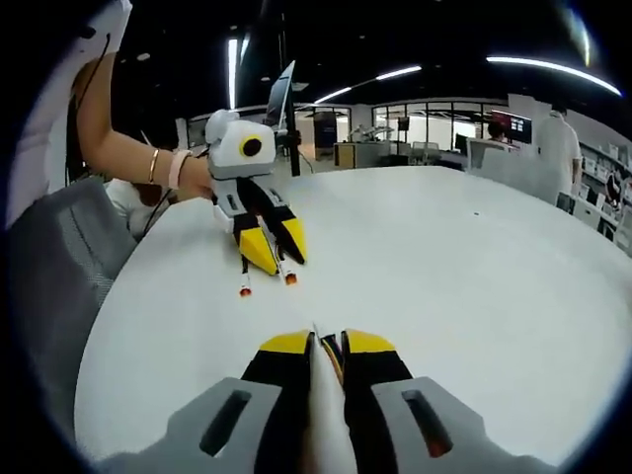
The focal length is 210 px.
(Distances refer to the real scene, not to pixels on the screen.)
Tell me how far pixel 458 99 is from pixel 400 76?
5.500 feet

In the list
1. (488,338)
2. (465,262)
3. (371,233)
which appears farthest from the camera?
(371,233)

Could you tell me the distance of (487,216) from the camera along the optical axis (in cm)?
31.4

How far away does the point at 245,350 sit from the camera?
0.12m

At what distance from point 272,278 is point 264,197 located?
9.5cm

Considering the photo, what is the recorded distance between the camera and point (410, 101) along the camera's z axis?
4628 mm

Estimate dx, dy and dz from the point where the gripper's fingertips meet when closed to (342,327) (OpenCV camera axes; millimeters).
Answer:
(2, 7, 13)

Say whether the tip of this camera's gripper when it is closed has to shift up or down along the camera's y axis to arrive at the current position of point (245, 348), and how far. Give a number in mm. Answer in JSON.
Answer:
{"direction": "down", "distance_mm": 20}

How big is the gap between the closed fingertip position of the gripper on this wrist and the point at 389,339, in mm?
37

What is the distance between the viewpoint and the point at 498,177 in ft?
2.32

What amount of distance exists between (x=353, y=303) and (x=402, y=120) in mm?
5114

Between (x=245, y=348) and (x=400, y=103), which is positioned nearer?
(x=245, y=348)

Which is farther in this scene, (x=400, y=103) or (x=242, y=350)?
(x=400, y=103)

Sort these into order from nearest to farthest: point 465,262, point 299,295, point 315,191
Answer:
point 299,295 < point 465,262 < point 315,191

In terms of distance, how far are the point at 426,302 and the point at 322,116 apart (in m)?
6.01

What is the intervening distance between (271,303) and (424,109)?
634.6 centimetres

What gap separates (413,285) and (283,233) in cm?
13.8

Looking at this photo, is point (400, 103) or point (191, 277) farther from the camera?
point (400, 103)

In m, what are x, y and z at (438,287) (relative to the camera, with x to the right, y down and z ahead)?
(0.106, 0.044, 0.168)

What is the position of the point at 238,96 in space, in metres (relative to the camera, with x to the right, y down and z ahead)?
(-2.286, -3.901, 4.325)

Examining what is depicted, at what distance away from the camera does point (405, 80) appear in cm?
372.0

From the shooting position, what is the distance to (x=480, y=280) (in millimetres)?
166

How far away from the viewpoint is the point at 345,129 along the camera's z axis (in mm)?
5374

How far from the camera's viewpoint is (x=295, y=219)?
0.23 metres

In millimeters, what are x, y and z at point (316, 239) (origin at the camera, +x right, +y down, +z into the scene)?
(-8, -1, 265)

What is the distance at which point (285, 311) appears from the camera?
15.7cm

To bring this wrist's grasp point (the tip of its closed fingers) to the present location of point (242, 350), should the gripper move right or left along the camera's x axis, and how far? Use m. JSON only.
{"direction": "left", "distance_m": 0.067}
